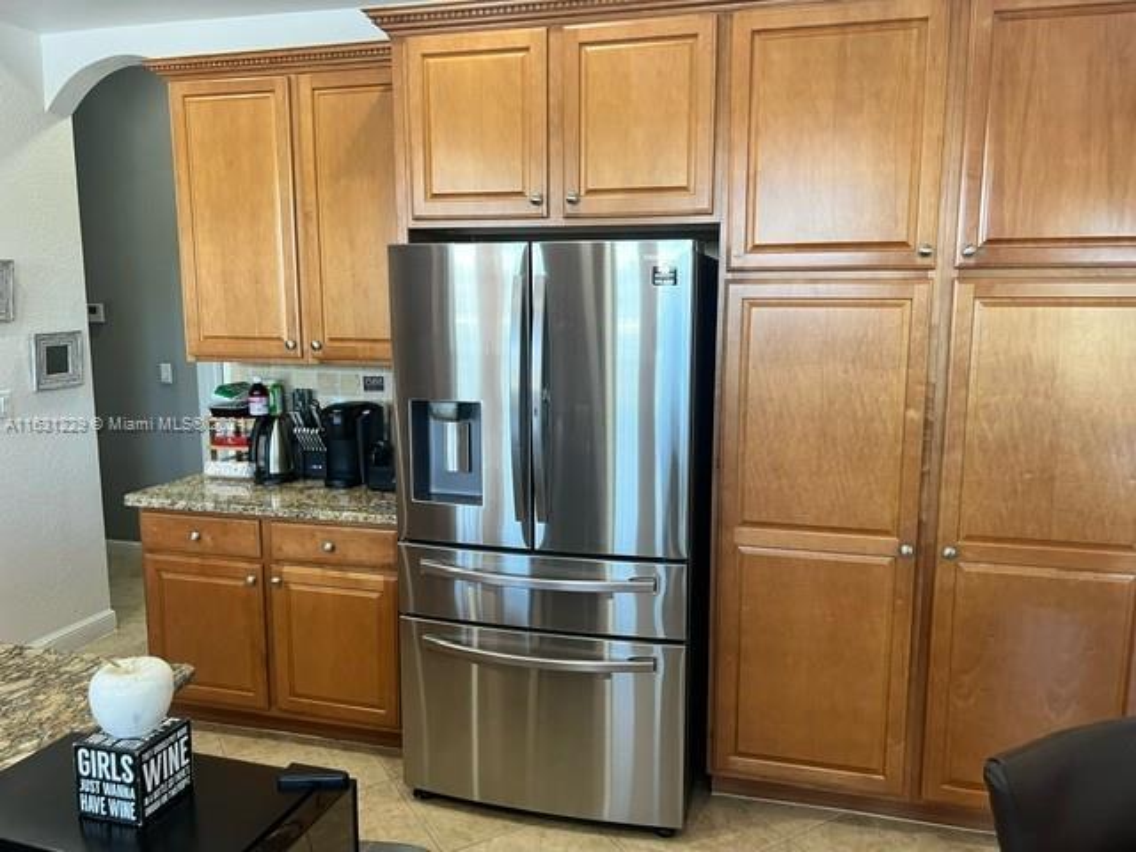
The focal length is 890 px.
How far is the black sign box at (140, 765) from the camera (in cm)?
109.0
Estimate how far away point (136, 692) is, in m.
1.11
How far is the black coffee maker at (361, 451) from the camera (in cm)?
311.9
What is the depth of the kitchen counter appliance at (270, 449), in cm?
321.3
